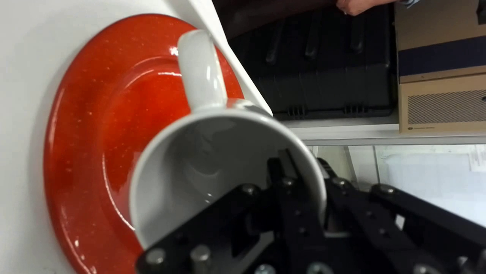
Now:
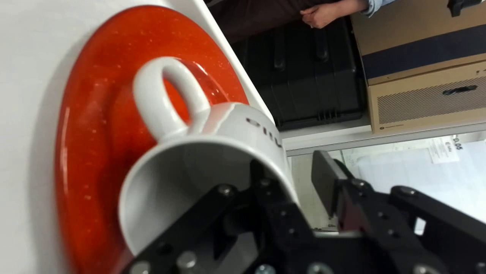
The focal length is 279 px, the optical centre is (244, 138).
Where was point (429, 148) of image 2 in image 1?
[470, 154]
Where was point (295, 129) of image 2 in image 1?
[320, 119]
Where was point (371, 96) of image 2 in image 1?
[401, 95]
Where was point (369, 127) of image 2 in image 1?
[397, 126]
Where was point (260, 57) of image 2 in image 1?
[292, 43]
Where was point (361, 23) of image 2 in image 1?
[402, 15]
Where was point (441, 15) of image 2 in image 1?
out of view
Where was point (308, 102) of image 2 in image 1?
[336, 93]
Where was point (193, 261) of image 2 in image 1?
on the gripper
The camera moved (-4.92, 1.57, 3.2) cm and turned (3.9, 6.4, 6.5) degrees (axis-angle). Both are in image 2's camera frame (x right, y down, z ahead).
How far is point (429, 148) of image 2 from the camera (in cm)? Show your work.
In image 1: (470, 154)
Lens distortion: small
Without the rotation = (470, 154) rotated by (-3.9, -6.4, -6.5) degrees = (424, 149)
Parallax in x = 424 - 429 = -5 px, too small to triangulate
Estimated depth ~ 370.7 cm
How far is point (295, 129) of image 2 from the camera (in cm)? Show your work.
In image 1: (320, 119)
Lens distortion: small
Without the rotation = (320, 119) rotated by (-3.9, -6.4, -6.5) degrees = (286, 132)
Parallax in x = 286 - 295 = -9 px, too small to triangulate
Estimated depth ~ 165.7 cm
